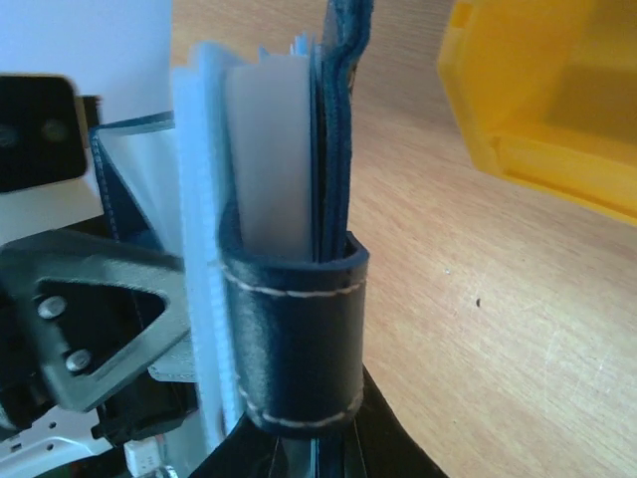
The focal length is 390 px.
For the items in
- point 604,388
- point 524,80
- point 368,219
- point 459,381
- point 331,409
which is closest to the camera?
point 331,409

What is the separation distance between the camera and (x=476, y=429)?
23.4cm

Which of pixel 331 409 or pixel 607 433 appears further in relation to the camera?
pixel 607 433

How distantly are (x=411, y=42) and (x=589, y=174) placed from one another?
0.447 feet

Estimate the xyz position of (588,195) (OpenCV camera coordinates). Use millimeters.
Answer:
(101, -15, 143)

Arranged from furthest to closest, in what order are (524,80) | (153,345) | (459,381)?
(459,381)
(524,80)
(153,345)

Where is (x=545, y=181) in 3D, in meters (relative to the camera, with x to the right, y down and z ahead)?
(0.091, -0.021, 0.153)

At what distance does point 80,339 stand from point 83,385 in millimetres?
16

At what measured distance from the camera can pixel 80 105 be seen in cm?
16.4

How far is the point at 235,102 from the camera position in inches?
2.48

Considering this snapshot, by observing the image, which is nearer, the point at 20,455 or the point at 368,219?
the point at 368,219

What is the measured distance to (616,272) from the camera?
168 millimetres

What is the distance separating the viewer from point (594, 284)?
17.5 centimetres

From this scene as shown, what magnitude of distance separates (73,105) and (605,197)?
0.689ft

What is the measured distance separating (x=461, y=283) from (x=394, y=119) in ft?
0.357

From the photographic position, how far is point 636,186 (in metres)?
0.126

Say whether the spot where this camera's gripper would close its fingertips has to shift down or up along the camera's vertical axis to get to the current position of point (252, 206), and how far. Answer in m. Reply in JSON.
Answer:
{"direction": "up", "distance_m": 0.039}

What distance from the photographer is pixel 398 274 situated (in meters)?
0.263

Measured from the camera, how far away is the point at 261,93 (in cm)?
6.2

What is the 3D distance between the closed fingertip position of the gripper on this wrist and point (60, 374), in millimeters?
99

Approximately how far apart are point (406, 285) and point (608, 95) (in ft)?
0.485

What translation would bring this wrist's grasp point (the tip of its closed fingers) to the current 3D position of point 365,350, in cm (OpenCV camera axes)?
(3.8, 5.3, 20.4)

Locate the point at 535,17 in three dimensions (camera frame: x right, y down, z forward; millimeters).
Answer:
(79, -79, 140)

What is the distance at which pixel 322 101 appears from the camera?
0.063 metres

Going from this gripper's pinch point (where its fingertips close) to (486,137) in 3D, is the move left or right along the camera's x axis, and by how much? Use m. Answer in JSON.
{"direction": "right", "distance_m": 0.067}

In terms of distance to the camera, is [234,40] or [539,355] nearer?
[539,355]

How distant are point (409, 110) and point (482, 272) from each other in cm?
10.5
